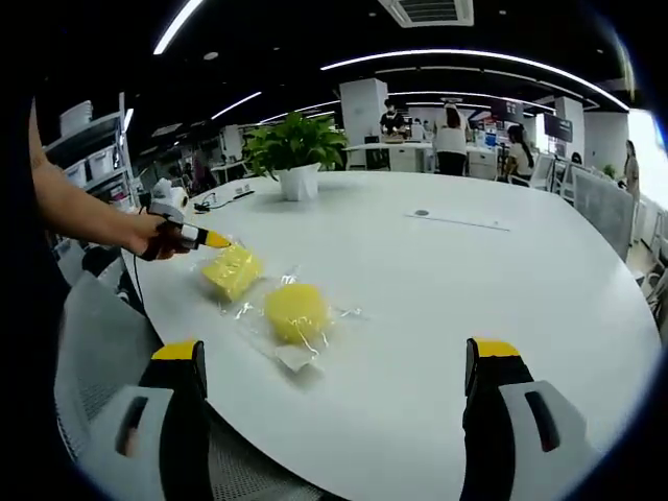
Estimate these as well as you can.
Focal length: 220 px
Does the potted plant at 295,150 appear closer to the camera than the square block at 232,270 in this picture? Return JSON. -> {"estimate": false}
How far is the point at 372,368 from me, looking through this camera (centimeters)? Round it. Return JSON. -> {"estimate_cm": 21}
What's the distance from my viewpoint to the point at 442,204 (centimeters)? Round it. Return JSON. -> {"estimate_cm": 61}
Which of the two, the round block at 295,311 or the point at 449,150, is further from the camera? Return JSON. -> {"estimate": "point at 449,150"}
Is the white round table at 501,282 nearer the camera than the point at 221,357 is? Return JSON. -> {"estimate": false}
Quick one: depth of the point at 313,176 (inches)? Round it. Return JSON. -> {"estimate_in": 31}
